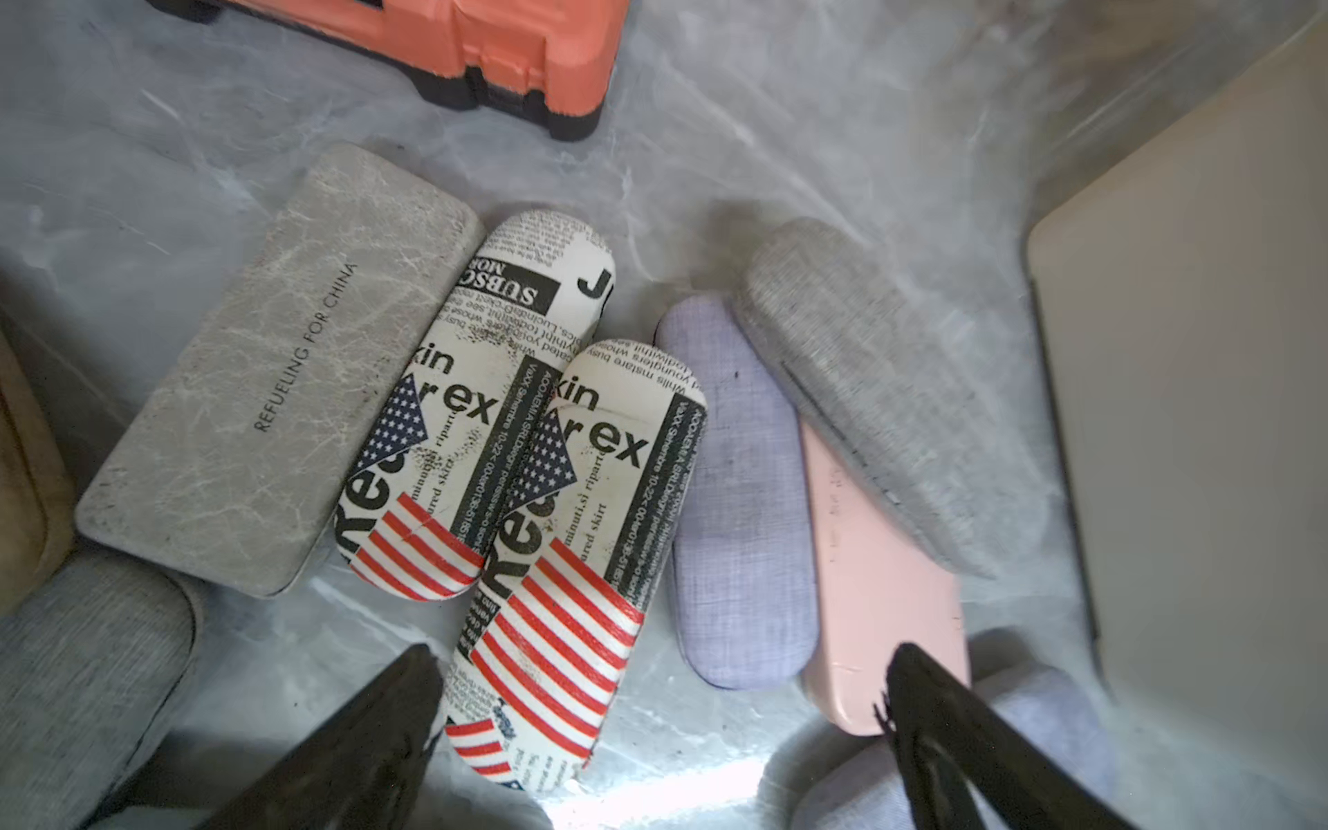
After turning this image 90 degrees to the right, is the grey case at (214, 488) in the top or bottom half?
top

If this photo were rotated 360 degrees, which side would the pink case at (887, 595) be on, right or left?
right

